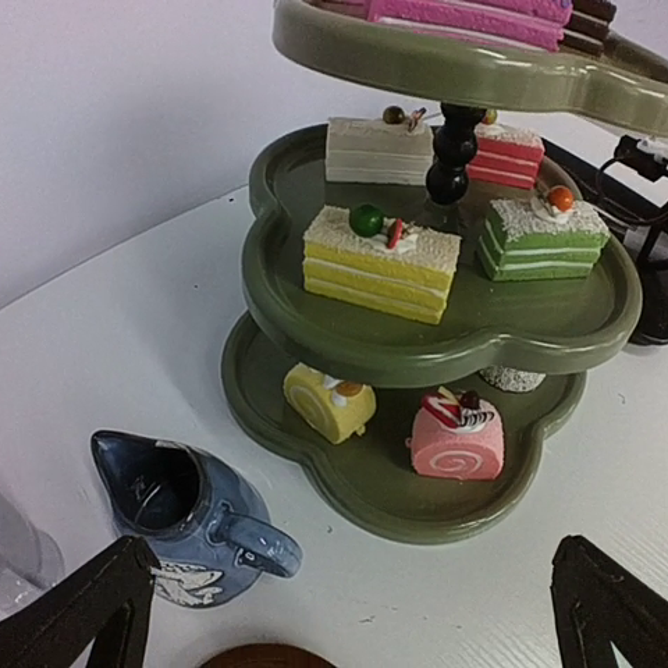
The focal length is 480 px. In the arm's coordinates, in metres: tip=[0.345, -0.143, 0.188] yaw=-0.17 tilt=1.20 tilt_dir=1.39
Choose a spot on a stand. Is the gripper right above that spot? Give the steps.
Stand: at (384, 480)
Where the gripper would land: (350, 646)
Error right in the picture ≈ 0.022 m
Error up in the picture ≈ 0.104 m
Picture right, in the arm's axes = (cos(yaw), sin(yaw)) = (cos(-0.17), sin(-0.17)) = (0.986, -0.169)
Picture up, in the arm's axes = (-sin(yaw), cos(yaw)) = (0.169, 0.986)
Move = error right · picture right + error up · picture up = 0.022 · (0.986, -0.169) + 0.104 · (0.169, 0.986) = (0.039, 0.099) m
Target = tip + move = (0.345, -0.143) + (0.039, 0.099) = (0.384, -0.044) m
Distance to move = √(0.039² + 0.099²) = 0.106 m
Lined up (within 0.02 m)? 0.106 ≥ 0.02, so no
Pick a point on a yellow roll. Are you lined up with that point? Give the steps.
Yellow roll: at (330, 401)
Where the gripper would land: (350, 646)
Error right in the picture ≈ -0.013 m
Error up in the picture ≈ 0.138 m
Picture right, in the arm's axes = (cos(yaw), sin(yaw)) = (cos(-0.17), sin(-0.17)) = (0.986, -0.169)
Picture up, in the arm's axes = (-sin(yaw), cos(yaw)) = (0.169, 0.986)
Move = error right · picture right + error up · picture up = -0.013 · (0.986, -0.169) + 0.138 · (0.169, 0.986) = (0.011, 0.138) m
Target = tip + move = (0.345, -0.143) + (0.011, 0.138) = (0.356, -0.005) m
Distance to move = √(0.011² + 0.138²) = 0.138 m
Lined up (within 0.02 m)? 0.138 ≥ 0.02, so no
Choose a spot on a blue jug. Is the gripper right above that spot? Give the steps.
Blue jug: at (187, 518)
Where the gripper would land: (350, 646)
Error right in the picture ≈ -0.075 m
Error up in the picture ≈ 0.046 m
Picture right, in the arm's axes = (cos(yaw), sin(yaw)) = (cos(-0.17), sin(-0.17)) = (0.986, -0.169)
Picture up, in the arm's axes = (-sin(yaw), cos(yaw)) = (0.169, 0.986)
Move = error right · picture right + error up · picture up = -0.075 · (0.986, -0.169) + 0.046 · (0.169, 0.986) = (-0.066, 0.058) m
Target = tip + move = (0.345, -0.143) + (-0.066, 0.058) = (0.279, -0.085) m
Distance to move = √((-0.066)² + 0.058²) = 0.088 m
Lined up (within 0.02 m)? 0.088 ≥ 0.02, so no
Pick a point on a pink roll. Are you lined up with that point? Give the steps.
Pink roll: at (458, 437)
Where the gripper would land: (350, 646)
Error right in the picture ≈ 0.062 m
Error up in the picture ≈ 0.111 m
Picture right, in the arm's axes = (cos(yaw), sin(yaw)) = (cos(-0.17), sin(-0.17)) = (0.986, -0.169)
Picture up, in the arm's axes = (-sin(yaw), cos(yaw)) = (0.169, 0.986)
Move = error right · picture right + error up · picture up = 0.062 · (0.986, -0.169) + 0.111 · (0.169, 0.986) = (0.080, 0.099) m
Target = tip + move = (0.345, -0.143) + (0.080, 0.099) = (0.425, -0.044) m
Distance to move = √(0.080² + 0.099²) = 0.127 m
Lined up (within 0.02 m)? 0.127 ≥ 0.02, so no
